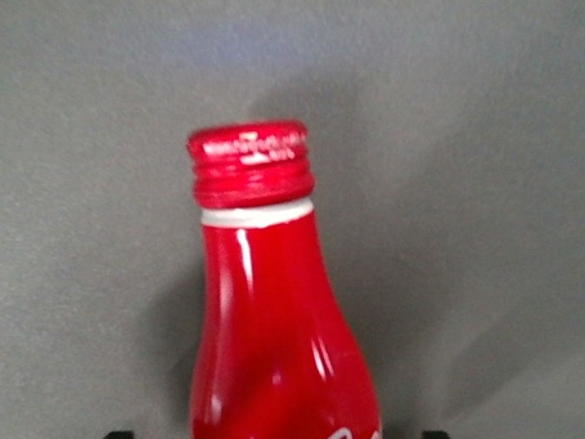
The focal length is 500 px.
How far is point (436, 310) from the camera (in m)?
0.158
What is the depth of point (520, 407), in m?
0.169
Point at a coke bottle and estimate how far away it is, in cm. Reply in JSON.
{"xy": [286, 421], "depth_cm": 11.8}
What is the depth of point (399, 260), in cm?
15.2
